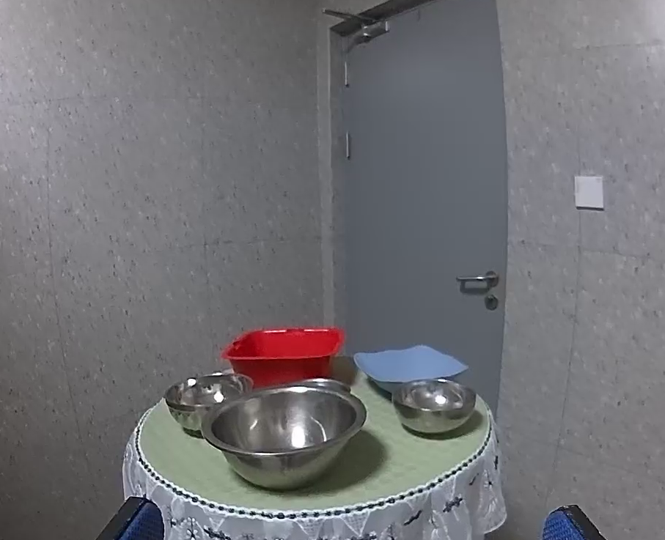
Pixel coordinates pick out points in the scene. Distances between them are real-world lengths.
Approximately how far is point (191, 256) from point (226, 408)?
141.9 cm

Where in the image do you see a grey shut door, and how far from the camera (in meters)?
(424, 185), 1.807 meters

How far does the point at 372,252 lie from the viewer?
6.906 feet

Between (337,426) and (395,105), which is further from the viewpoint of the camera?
(395,105)

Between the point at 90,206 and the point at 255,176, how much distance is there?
0.773 m

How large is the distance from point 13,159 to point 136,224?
630 millimetres

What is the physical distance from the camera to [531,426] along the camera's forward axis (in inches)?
53.16

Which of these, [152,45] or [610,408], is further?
[152,45]

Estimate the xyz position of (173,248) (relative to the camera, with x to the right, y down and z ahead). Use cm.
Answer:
(-68.4, -11.6, 187.9)

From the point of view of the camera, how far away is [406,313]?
1.932m

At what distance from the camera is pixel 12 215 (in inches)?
57.85

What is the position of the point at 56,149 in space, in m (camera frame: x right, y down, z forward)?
(-1.110, -0.556, 1.558)

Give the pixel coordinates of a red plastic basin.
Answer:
(285, 355)

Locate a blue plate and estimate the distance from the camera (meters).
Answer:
(410,365), 0.855 meters

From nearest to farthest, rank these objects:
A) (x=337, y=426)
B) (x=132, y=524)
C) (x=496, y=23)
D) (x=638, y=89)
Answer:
(x=132, y=524)
(x=337, y=426)
(x=638, y=89)
(x=496, y=23)

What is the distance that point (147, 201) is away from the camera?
180.2 centimetres

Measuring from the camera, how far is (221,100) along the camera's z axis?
6.440 feet

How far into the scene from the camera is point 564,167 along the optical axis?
122.4 centimetres

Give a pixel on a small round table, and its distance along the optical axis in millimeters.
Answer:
[408,460], 591 millimeters

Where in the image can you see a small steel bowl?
(202, 396)

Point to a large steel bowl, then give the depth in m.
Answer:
(285, 436), 0.617 m

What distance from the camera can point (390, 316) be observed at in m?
2.027

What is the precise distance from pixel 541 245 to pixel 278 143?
1.351m
